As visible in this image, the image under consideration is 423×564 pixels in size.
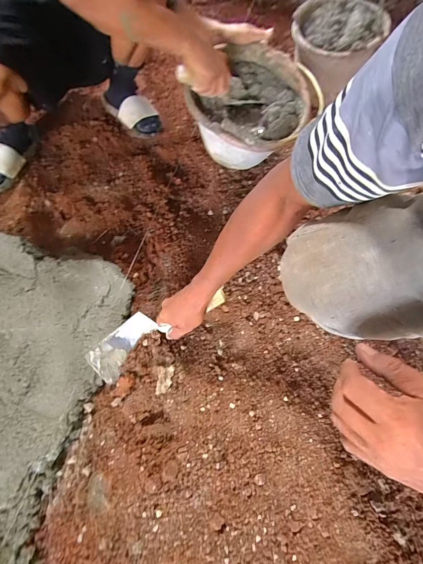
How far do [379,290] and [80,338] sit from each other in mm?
550

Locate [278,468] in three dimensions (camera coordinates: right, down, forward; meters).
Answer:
(0.119, 0.329, 0.511)

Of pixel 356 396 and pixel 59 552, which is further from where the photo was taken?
pixel 59 552

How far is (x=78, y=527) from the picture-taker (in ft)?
1.567

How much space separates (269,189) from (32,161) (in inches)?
29.12

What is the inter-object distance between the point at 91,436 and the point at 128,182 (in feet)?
2.064

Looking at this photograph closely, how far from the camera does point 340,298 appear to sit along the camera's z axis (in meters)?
0.277

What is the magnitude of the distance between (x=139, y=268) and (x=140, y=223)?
0.132 metres

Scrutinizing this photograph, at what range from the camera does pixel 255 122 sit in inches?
26.97

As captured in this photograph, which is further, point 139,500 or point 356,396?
point 139,500

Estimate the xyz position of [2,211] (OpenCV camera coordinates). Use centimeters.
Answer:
(-54.1, -18.3, 74.9)

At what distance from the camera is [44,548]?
0.472 meters

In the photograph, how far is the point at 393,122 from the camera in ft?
0.683

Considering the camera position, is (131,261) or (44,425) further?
(131,261)

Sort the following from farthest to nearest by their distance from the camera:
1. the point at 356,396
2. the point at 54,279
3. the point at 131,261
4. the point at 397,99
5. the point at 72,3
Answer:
the point at 131,261
the point at 54,279
the point at 72,3
the point at 356,396
the point at 397,99

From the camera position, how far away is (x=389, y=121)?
211 mm

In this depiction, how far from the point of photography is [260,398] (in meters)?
0.560

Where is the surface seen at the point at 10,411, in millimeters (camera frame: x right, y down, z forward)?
(-373, 240, 537)

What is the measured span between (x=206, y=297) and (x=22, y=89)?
0.555 metres

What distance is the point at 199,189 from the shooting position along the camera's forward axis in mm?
802

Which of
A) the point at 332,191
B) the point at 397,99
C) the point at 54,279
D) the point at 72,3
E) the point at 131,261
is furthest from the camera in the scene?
the point at 131,261

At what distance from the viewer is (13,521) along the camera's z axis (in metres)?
0.472

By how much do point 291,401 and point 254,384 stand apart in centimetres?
7.4
